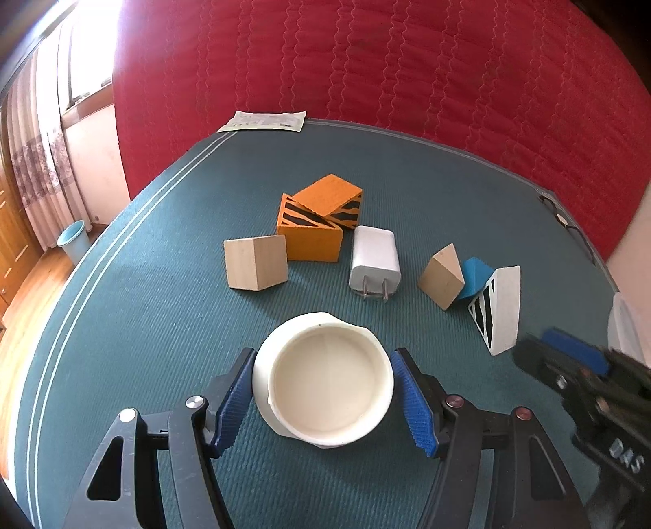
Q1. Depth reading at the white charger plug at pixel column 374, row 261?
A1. 149 mm

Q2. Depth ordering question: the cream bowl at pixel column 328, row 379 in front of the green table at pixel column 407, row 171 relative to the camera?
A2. yes

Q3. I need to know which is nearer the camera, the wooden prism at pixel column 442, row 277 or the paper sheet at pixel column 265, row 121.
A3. the wooden prism

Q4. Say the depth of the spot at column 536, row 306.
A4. 173 mm

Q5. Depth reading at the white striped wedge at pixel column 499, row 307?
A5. 135 mm

